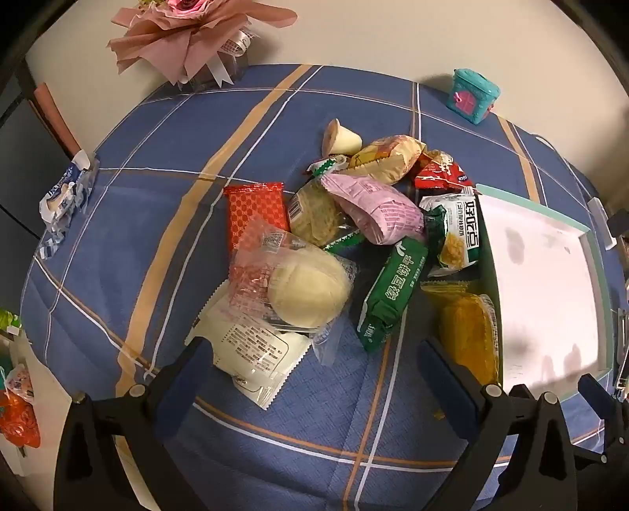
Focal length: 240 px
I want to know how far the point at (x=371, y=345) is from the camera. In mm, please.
170mm

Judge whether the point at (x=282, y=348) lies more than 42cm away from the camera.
No

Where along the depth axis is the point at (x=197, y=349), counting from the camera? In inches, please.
3.5in

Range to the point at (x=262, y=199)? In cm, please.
21.8cm

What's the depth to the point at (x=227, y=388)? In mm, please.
165mm

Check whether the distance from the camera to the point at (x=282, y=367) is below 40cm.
Yes

